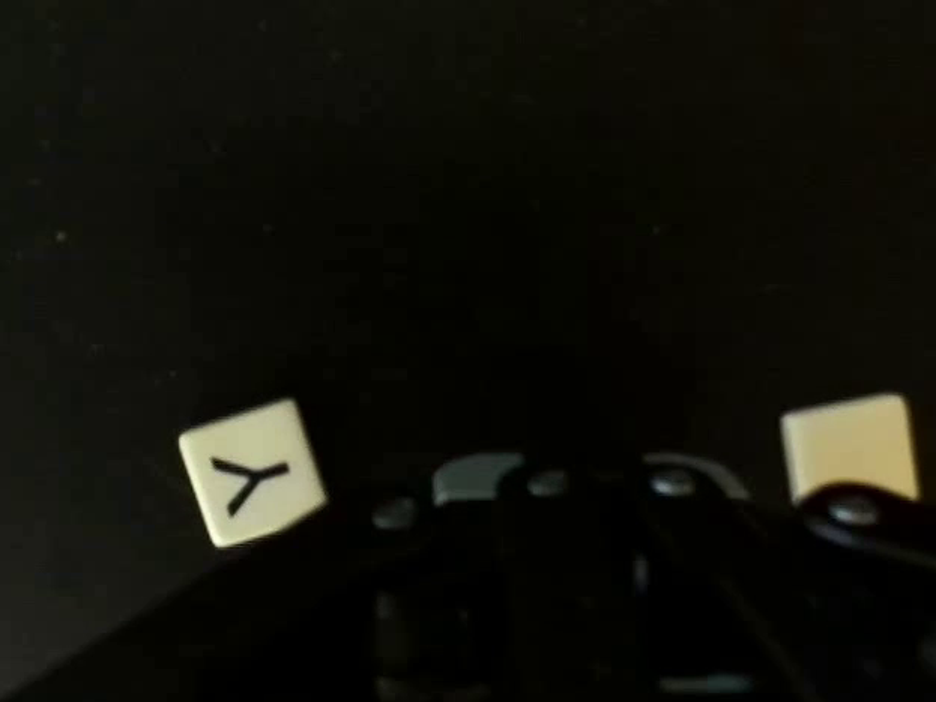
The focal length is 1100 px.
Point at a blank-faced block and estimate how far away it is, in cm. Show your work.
Location: (851, 448)
Edges: (786, 462), (914, 443)
Span in pixels = sqrt((914 - 786)^2 + (462 - 443)^2) = 129 px
Actual span: about 2.1 cm
Depth = focal length * actual span / span in pixels = 1100 * 2.1 / 129 = 17.9 cm
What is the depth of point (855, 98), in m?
0.170
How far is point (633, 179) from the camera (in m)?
0.170
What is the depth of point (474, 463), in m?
0.172
